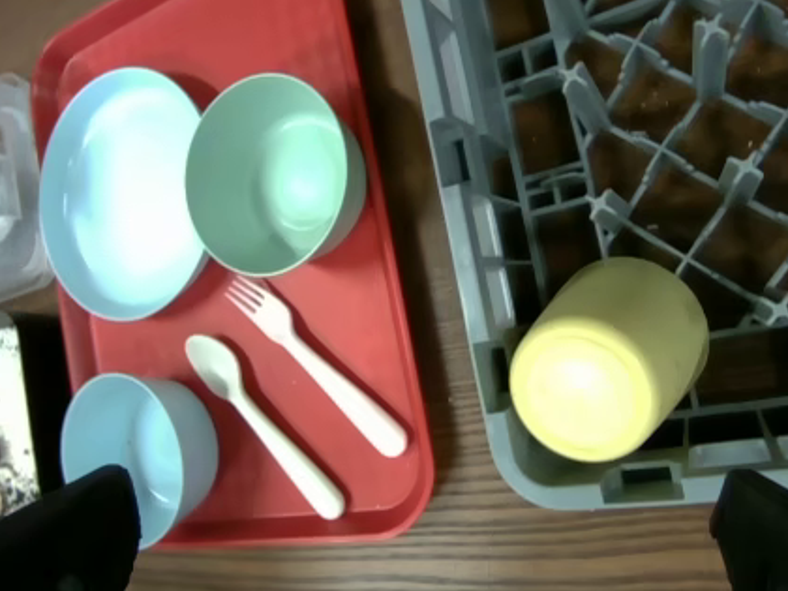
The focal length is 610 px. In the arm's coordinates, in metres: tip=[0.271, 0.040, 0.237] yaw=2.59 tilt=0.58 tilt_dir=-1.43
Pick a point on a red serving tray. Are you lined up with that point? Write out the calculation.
Red serving tray: pixel (235, 15)
Spot straight below the gripper: (574, 373)
Offset right in the image ≈ -0.252 m
Offset up in the image ≈ 0.217 m
Image right, in the arm's axes = (cos(yaw), sin(yaw)) = (cos(2.59), sin(2.59)) = (-0.852, 0.524)
Image up, in the arm's axes = (-sin(yaw), cos(yaw)) = (-0.524, -0.852)
Move = offset right × image right + offset up × image up = -0.252 × (-0.852, 0.524) + 0.217 × (-0.524, -0.852) = (0.101, -0.317) m
Target = tip + move = (0.271, 0.040) + (0.101, -0.317) = (0.372, -0.277) m
Distance to move = √(0.101² + (-0.317)²) = 0.333 m
Lined up (within 0.02 m)? 0.333 ≥ 0.02, so no
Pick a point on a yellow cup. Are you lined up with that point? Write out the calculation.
Yellow cup: pixel (610, 357)
Spot straight below the gripper: (574, 373)
Offset right in the image ≈ 0.013 m
Offset up in the image ≈ 0.007 m
Image right, in the arm's axes = (cos(yaw), sin(yaw)) = (cos(2.59), sin(2.59)) = (-0.852, 0.524)
Image up, in the arm's axes = (-sin(yaw), cos(yaw)) = (-0.524, -0.852)
Move = offset right × image right + offset up × image up = 0.013 × (-0.852, 0.524) + 0.007 × (-0.524, -0.852) = (-0.015, 0.001) m
Target = tip + move = (0.271, 0.040) + (-0.015, 0.001) = (0.256, 0.041) m
Distance to move = √((-0.015)² + 0.001²) = 0.015 m
Lined up (within 0.02 m)? 0.015 < 0.02, so yes
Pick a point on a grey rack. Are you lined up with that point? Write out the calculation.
Grey rack: pixel (730, 107)
Spot straight below the gripper: (574, 373)
Offset right in the image ≈ 0.059 m
Offset up in the image ≈ 0.118 m
Image right, in the arm's axes = (cos(yaw), sin(yaw)) = (cos(2.59), sin(2.59)) = (-0.852, 0.524)
Image up, in the arm's axes = (-sin(yaw), cos(yaw)) = (-0.524, -0.852)
Move = offset right × image right + offset up × image up = 0.059 × (-0.852, 0.524) + 0.118 × (-0.524, -0.852) = (-0.112, -0.070) m
Target = tip + move = (0.271, 0.040) + (-0.112, -0.070) = (0.159, -0.030) m
Distance to move = √((-0.112)² + (-0.070)²) = 0.132 m
Lined up (within 0.02 m)? 0.132 ≥ 0.02, so no
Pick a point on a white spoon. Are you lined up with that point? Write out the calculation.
White spoon: pixel (214, 361)
Spot straight below the gripper: (574, 373)
Offset right in the image ≈ -0.261 m
Offset up in the image ≈ -0.024 m
Image right, in the arm's axes = (cos(yaw), sin(yaw)) = (cos(2.59), sin(2.59)) = (-0.852, 0.524)
Image up, in the arm's axes = (-sin(yaw), cos(yaw)) = (-0.524, -0.852)
Move = offset right × image right + offset up × image up = -0.261 × (-0.852, 0.524) + (-0.024) × (-0.524, -0.852) = (0.235, -0.116) m
Target = tip + move = (0.271, 0.040) + (0.235, -0.116) = (0.506, -0.076) m
Distance to move = √(0.235² + (-0.116)²) = 0.262 m
Lined up (within 0.02 m)? 0.262 ≥ 0.02, so no
